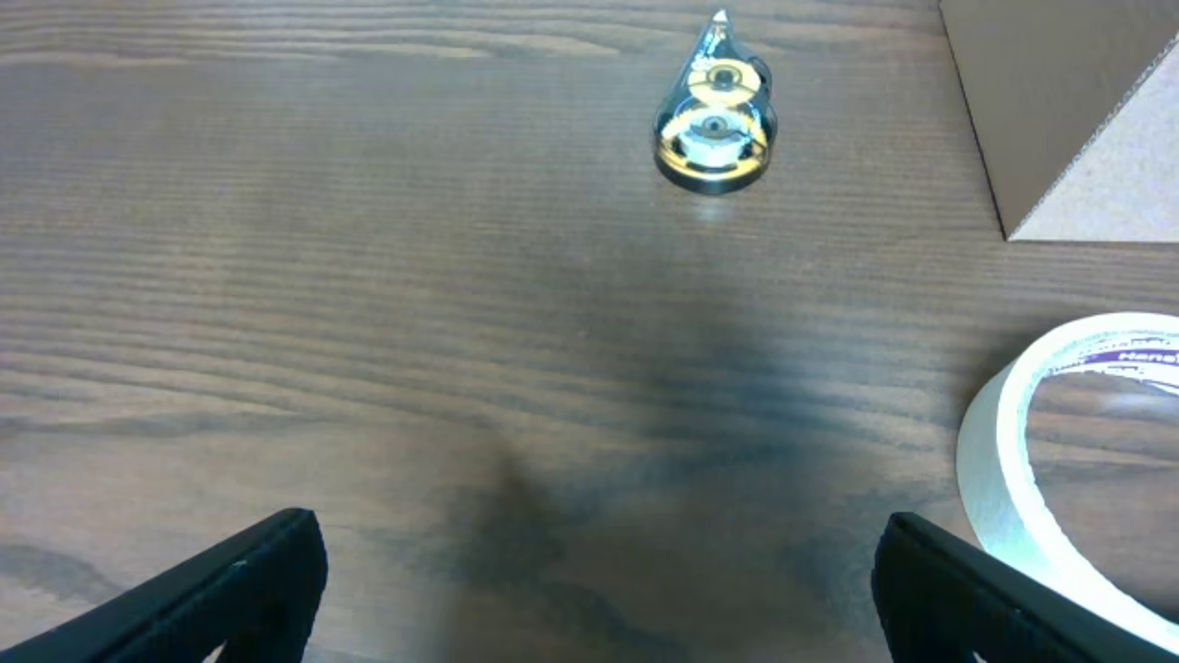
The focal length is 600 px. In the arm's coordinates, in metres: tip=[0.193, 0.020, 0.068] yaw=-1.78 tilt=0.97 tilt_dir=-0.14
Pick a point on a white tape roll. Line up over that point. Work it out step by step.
White tape roll: pixel (1119, 343)
Where the gripper would land: (616, 595)
Error right in the picture: about 0.144 m
Error up in the picture: about 0.063 m
Picture right, in the arm's axes = (cos(yaw), sin(yaw)) = (cos(-1.78), sin(-1.78)) = (-0.208, -0.978)
Picture up, in the arm's axes = (-sin(yaw), cos(yaw)) = (0.978, -0.208)
Move = error right * picture right + error up * picture up = 0.144 * (-0.208, -0.978) + 0.063 * (0.978, -0.208) = (0.032, -0.154) m
New position = tip + move = (0.193, 0.020) + (0.032, -0.154) = (0.225, -0.134) m
Distance to move = sqrt(0.032^2 + (-0.154)^2) = 0.157 m
Already lined up (within 0.02 m)? 0.157 >= 0.02, so no
